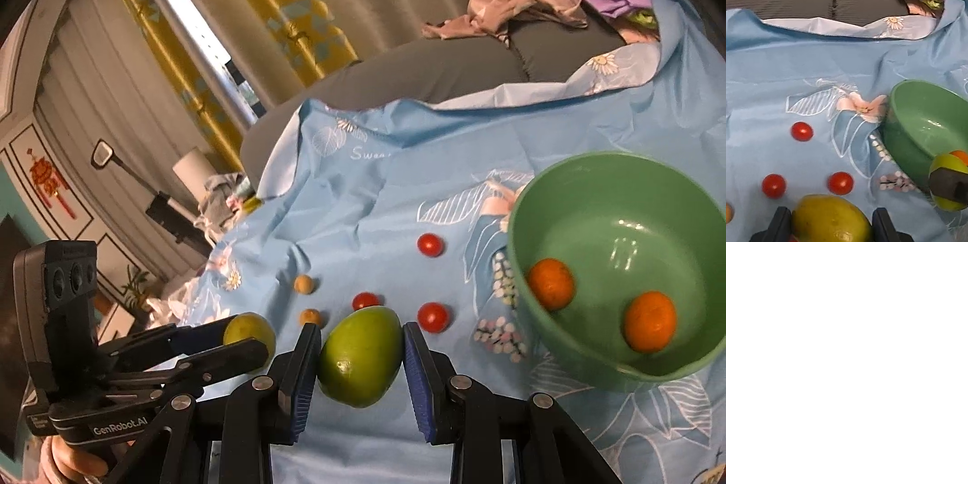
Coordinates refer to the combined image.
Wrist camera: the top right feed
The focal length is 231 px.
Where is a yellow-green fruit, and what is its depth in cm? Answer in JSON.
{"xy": [833, 233], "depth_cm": 10.2}
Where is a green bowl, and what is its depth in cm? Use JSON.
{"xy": [909, 105], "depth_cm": 37.3}
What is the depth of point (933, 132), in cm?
39.0
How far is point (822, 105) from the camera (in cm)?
34.5
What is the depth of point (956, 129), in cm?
38.5
